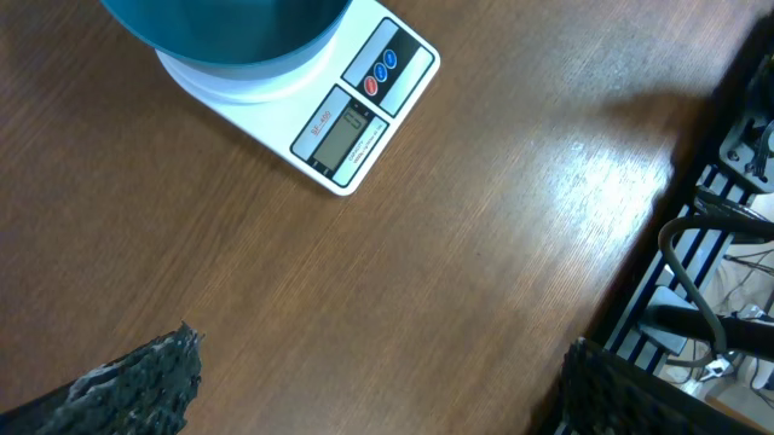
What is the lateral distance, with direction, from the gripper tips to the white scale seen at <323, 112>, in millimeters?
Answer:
Left by 52 millimeters
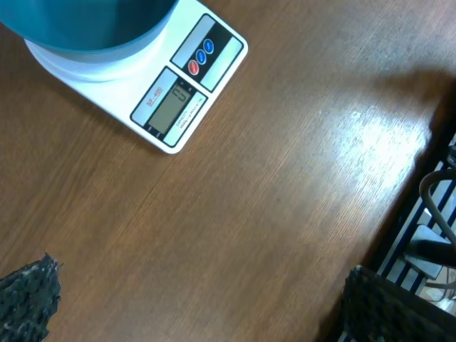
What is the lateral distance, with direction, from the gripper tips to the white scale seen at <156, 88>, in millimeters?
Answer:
Left by 52 millimeters
